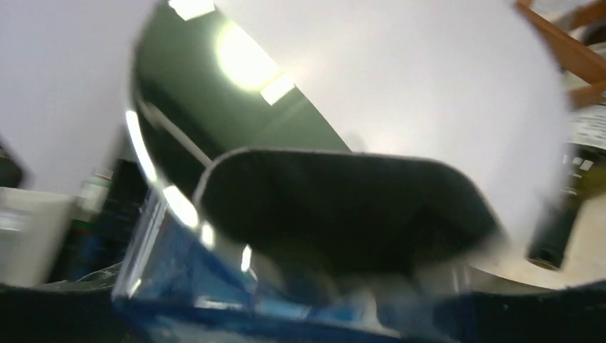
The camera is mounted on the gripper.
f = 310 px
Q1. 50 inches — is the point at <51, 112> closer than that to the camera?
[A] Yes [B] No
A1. A

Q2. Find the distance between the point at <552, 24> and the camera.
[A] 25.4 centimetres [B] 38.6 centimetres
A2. A

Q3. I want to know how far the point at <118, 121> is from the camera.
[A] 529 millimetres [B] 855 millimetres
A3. A

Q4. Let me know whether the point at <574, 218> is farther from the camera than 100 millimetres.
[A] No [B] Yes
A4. B

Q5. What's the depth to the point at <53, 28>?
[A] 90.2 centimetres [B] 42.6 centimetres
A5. B

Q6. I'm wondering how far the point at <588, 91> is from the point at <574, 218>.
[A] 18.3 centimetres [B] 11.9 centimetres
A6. B

